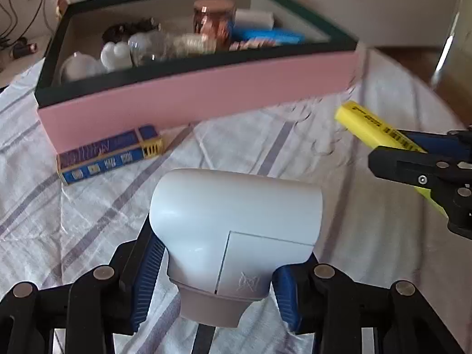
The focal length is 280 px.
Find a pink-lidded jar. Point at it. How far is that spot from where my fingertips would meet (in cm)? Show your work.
Where the fingertips would meet: at (210, 219), depth: about 13.1 cm
Pink-lidded jar: at (213, 13), depth: about 27.4 cm
Forward = object depth - fingertip depth = 27.4 - 13.1 = 14.3 cm
Right of the fingertips: about 0.3 cm
Down from the fingertips: about -17.5 cm
Total distance = sqrt(forward^2 + right^2 + down^2) = sqrt(14.3^2 + 0.3^2 + (-17.5)^2) = 22.6 cm
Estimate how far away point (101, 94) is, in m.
0.181
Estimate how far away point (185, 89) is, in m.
0.202
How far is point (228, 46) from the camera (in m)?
0.298
